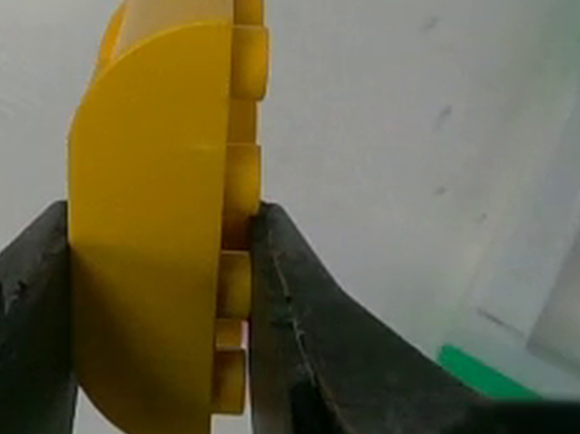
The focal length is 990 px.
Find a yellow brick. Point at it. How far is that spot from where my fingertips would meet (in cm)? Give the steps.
Where the fingertips would meet: pixel (164, 222), depth ~ 14.9 cm
Yellow brick: pixel (156, 131), depth ~ 12.3 cm
Forward = object depth - fingertip depth = 12.3 - 14.9 = -2.6 cm
Right of the fingertips ~ 0.0 cm
Down from the fingertips ~ -1.5 cm
Straight-line distance = sqrt(forward**2 + right**2 + down**2) = sqrt((-2.6)**2 + 0.0**2 + (-1.5)**2) = 3.0 cm
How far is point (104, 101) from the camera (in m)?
0.122
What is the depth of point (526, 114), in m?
0.391
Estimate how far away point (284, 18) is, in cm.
39.2
